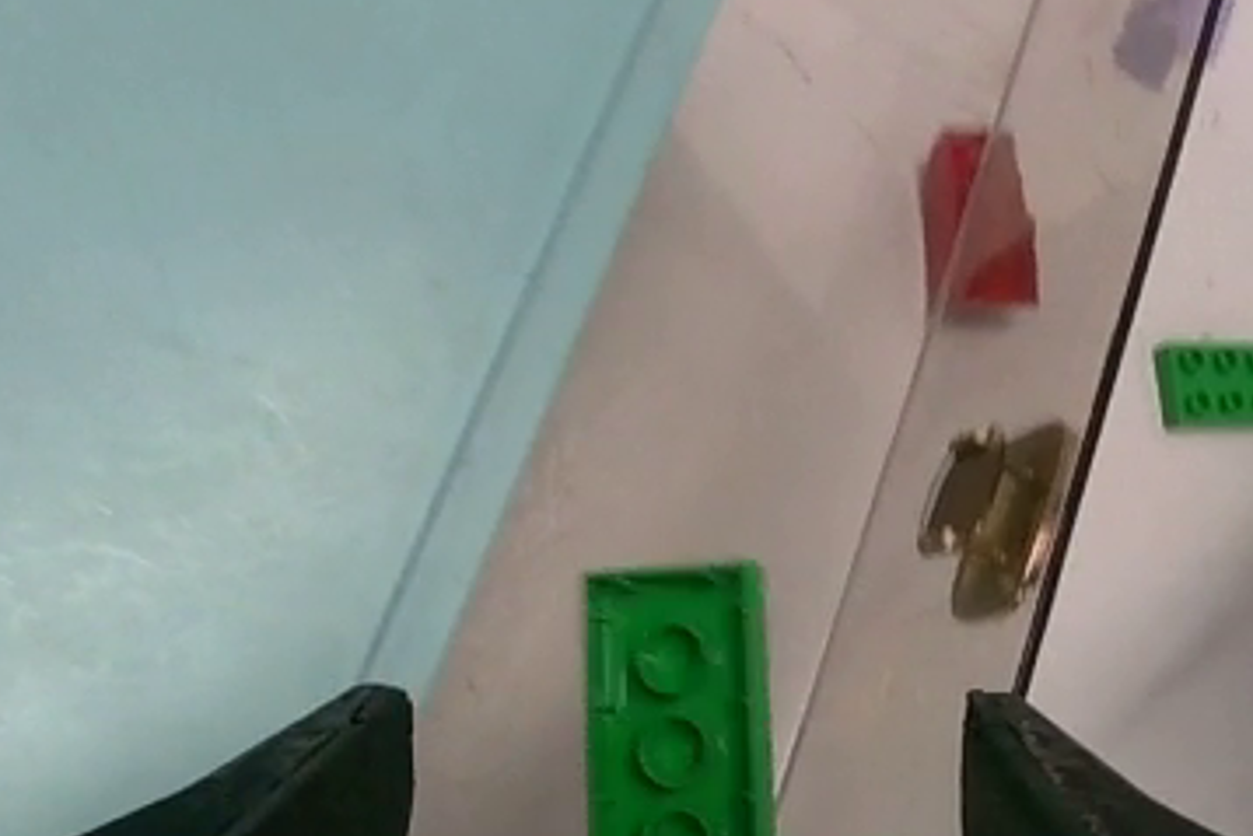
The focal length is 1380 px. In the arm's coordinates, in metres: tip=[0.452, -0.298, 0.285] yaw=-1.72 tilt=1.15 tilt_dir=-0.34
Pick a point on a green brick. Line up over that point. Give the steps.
Green brick: pixel (1219, 386)
Spot straight below the gripper: (604, 744)
Gap right in the image: about 0.303 m
Gap up in the image: about 0.165 m
Image right, in the arm's axes = (cos(yaw), sin(yaw)) = (cos(-1.72), sin(-1.72)) = (-0.149, -0.989)
Image up, in the arm's axes = (-sin(yaw), cos(yaw)) = (0.989, -0.149)
Move = gap right * image right + gap up * image up = 0.303 * (-0.149, -0.989) + 0.165 * (0.989, -0.149) = (0.118, -0.324) m
New position = tip + move = (0.452, -0.298) + (0.118, -0.324) = (0.570, -0.622) m
Length of the move = sqrt(0.118^2 + (-0.324)^2) = 0.345 m
Lined up to begin with (within 0.02 m)? 0.345 >= 0.02, so no
